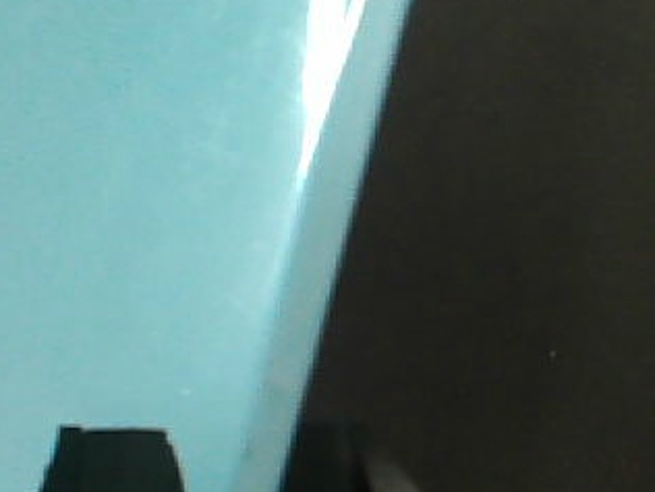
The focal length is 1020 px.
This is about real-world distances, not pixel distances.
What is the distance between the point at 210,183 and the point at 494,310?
0.334m

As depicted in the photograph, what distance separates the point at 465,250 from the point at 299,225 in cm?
35.3

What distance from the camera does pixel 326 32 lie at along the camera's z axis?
0.195 metres

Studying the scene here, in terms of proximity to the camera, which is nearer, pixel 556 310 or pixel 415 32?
pixel 556 310

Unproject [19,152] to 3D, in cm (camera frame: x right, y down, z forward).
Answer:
(-6.2, -1.9, 20.2)

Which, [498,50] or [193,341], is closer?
[193,341]

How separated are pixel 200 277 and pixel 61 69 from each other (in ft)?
0.168

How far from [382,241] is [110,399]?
1.165 ft

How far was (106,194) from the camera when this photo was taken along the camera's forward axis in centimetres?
19.9

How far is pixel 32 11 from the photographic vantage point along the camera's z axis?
20.3 cm

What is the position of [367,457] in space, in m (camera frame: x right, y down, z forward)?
(0.004, 0.022, 0.108)

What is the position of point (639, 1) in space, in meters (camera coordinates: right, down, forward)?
(0.179, -0.143, 0.620)

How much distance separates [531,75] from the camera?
597 mm

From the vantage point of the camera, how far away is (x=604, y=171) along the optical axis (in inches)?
21.87

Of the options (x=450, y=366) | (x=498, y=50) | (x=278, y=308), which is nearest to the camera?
(x=278, y=308)

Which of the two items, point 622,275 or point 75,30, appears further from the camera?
point 622,275

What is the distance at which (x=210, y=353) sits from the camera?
7.76 inches

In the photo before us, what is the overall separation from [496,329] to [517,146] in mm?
115

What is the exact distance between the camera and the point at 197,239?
199 millimetres

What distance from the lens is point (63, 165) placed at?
20.1 cm

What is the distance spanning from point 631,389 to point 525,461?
0.060 meters

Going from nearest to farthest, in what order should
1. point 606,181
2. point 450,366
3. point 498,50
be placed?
point 450,366, point 606,181, point 498,50

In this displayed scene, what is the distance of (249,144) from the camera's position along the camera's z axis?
0.198m
